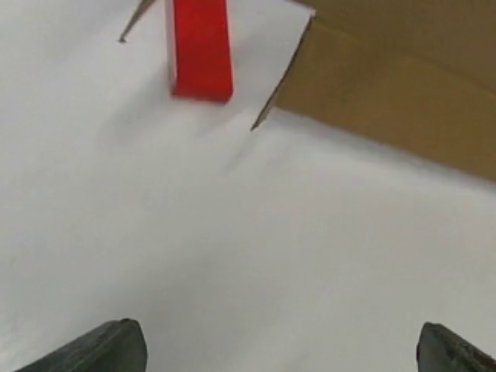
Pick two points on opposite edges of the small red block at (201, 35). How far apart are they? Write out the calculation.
Actual span: about 2.9 cm
Edge pixels: (168, 38), (226, 33)
Span in the image = sqrt((226 - 168)^2 + (38 - 33)^2) = 58 px
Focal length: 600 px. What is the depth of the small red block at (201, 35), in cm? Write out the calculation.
Depth = focal length * actual span / span in the image = 600 * 2.9 / 58 = 30.0 cm
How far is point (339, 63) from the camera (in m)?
0.275
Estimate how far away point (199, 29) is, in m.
0.289
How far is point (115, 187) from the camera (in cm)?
26.6
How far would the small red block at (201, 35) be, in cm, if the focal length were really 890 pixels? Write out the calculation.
Depth = focal length * actual span / span in the image = 890 * 2.9 / 58 = 44.5 cm
